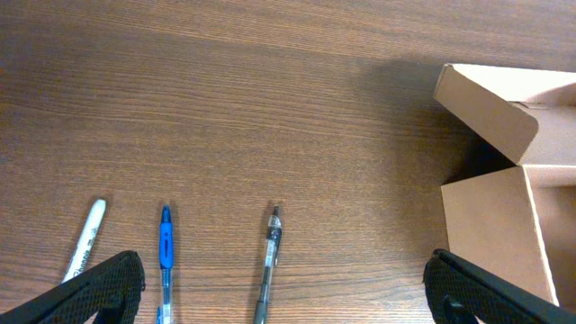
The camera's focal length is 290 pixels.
**Question:** If I flick the white marker at pixel (78, 260) sideways toward whichever left-or-right border of the image is farthest, does it go left or right?
A. right
B. left
**Answer:** A

**Question:** If I rotate the picture 270 degrees clockwise, is the gripper above or below the white marker at pixel (78, 260)?
A. above
B. below
**Answer:** A

**Question:** In this frame rotated by 180 degrees, is the blue pen at pixel (166, 242) to the right or left of the black pen at pixel (274, 226)?
A. left
B. right
**Answer:** B

**Question:** If a tool must reach the blue pen at pixel (166, 242) from the side not facing the black pen at pixel (274, 226), is that left or right, from the camera's view?
A. left
B. right
**Answer:** A

